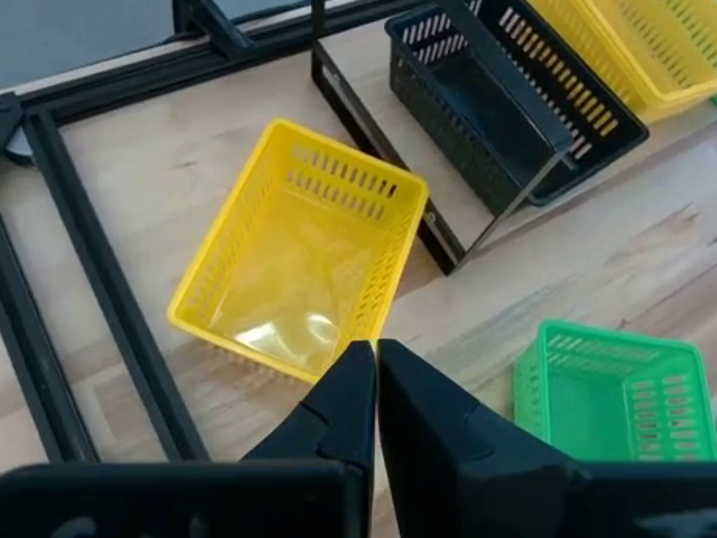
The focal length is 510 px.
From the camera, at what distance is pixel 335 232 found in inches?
14.49

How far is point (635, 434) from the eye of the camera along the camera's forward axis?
0.364 metres

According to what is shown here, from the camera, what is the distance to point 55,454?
26.3 cm

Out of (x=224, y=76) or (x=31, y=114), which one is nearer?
(x=31, y=114)

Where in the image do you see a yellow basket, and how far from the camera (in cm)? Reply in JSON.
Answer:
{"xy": [297, 246], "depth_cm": 35.8}

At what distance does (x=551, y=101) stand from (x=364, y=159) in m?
0.154

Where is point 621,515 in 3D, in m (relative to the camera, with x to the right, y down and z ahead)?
(0.019, 0.018, 0.037)

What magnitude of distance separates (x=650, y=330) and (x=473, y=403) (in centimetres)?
39.1

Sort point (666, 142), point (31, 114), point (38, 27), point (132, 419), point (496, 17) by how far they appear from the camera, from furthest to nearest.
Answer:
point (38, 27)
point (666, 142)
point (496, 17)
point (31, 114)
point (132, 419)

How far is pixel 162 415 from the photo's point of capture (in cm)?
28.3

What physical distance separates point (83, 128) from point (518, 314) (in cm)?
34.9

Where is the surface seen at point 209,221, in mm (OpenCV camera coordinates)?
(-107, -34, 352)

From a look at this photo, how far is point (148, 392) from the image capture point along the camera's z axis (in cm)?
28.5

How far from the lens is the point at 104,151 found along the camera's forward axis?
35.3cm

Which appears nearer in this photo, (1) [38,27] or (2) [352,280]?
(2) [352,280]

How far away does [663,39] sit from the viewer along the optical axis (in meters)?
0.425

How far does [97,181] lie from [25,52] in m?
1.356

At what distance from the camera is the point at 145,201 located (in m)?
0.347
